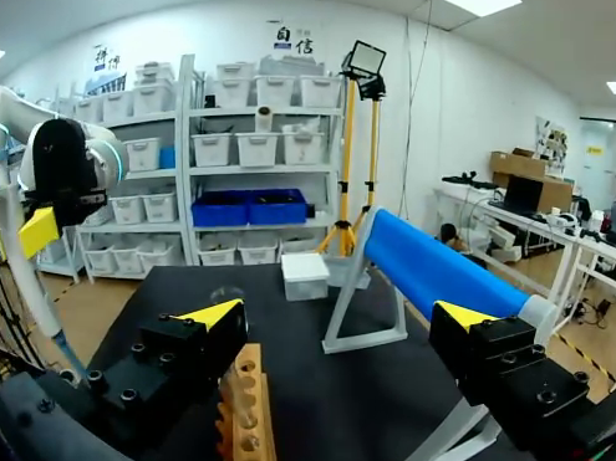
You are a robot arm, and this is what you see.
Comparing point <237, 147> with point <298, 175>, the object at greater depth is point <298, 175>.
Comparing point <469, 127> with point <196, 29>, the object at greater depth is point <469, 127>.
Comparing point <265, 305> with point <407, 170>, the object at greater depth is point <407, 170>.
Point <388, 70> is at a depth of 2.16 m.
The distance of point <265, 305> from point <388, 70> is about 2.51 m.
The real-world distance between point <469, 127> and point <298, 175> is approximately 2.09 m.
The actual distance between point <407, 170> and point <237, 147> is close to 1.69 m.
